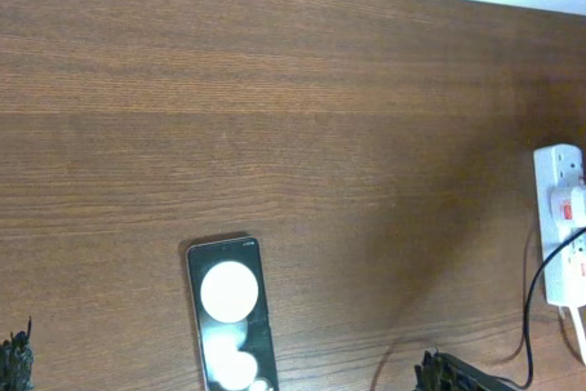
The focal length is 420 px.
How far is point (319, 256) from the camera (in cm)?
43.4
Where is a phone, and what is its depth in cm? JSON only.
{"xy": [222, 261], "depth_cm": 39.1}
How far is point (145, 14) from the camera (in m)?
0.384
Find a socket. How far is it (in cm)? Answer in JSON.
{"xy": [558, 159], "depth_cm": 52.9}
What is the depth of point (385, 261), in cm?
46.1
